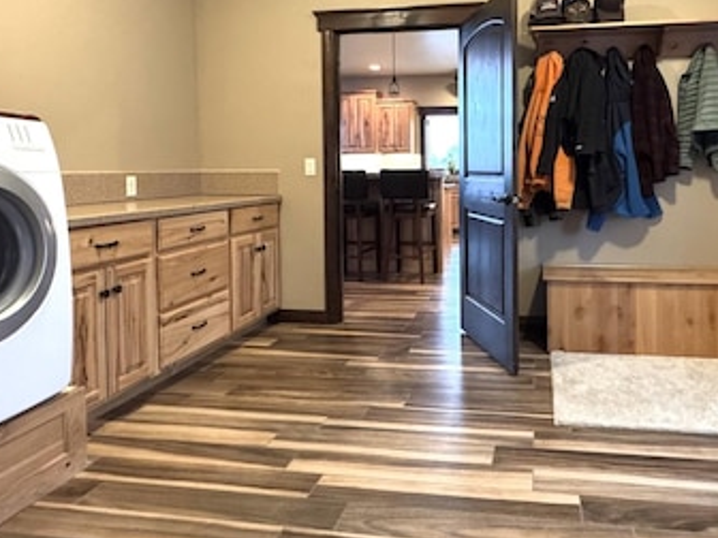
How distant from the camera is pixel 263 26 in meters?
3.39

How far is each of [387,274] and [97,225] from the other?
3.28 meters

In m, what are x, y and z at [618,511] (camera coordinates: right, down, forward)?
(0.76, 0.68, 1.55)

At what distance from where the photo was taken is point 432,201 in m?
5.16

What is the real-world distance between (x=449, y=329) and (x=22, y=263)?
2296 millimetres

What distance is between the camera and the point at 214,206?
9.39 feet

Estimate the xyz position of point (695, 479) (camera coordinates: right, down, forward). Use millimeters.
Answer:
(1080, 660, 1658)

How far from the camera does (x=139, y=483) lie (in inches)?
77.2

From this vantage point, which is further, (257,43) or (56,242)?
(257,43)

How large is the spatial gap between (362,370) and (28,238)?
5.05 ft

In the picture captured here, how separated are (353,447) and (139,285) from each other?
1.13 meters

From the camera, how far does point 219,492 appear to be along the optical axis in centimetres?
186

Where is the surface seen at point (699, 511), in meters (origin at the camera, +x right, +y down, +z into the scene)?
(0.99, 0.69, 1.51)

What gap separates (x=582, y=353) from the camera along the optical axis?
278 cm

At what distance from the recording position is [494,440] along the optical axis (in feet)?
6.60

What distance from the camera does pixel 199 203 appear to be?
9.32 feet

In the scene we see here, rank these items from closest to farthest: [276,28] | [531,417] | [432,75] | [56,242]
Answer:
[56,242] → [531,417] → [276,28] → [432,75]

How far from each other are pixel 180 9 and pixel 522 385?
301cm

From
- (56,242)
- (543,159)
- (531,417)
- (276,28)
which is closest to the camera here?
(56,242)

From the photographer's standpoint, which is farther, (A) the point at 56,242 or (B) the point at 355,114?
(B) the point at 355,114

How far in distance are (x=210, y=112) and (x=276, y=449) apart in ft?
7.75

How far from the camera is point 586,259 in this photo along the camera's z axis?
303 cm

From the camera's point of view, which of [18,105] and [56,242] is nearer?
[56,242]
